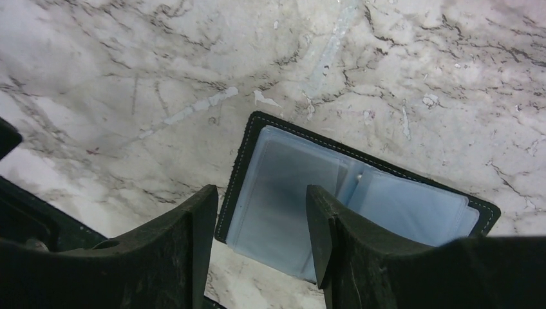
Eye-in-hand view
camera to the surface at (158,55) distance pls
Approximately 0.192 m.

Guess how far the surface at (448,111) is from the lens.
I'd say 0.154 m.

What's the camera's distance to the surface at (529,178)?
Depth: 0.152 m.

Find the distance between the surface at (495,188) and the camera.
Approximately 0.158 m.

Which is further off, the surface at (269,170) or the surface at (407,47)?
That would be the surface at (269,170).

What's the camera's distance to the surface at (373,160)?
Maybe 0.170 m.

